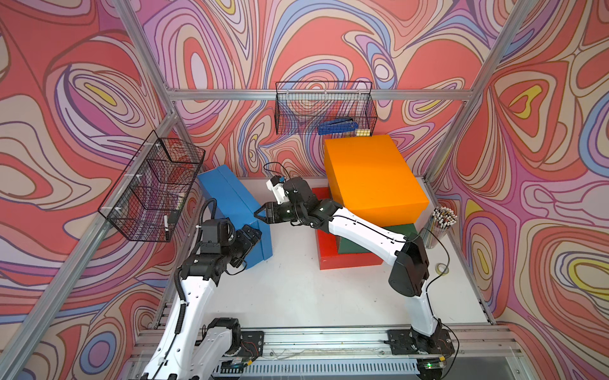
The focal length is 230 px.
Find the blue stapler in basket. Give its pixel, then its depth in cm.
(329, 127), 83.0 cm
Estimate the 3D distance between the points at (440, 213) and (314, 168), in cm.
62.5
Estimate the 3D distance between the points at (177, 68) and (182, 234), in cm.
67.5
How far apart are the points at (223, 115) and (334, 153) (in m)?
0.527
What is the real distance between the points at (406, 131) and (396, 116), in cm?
9.1
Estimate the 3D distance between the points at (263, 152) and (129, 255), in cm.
67.8
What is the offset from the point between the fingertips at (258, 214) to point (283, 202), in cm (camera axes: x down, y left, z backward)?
-4.1, -8.8, 5.5
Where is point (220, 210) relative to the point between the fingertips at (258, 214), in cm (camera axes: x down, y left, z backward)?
-1.6, 12.5, 0.0
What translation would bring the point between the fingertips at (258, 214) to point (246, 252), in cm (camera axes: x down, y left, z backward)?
10.4, 1.7, 8.8
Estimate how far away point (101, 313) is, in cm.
63.1
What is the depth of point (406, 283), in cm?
50.7
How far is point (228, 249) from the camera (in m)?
0.626
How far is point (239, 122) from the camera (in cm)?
102.9
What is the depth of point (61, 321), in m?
0.526
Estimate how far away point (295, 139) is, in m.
1.096
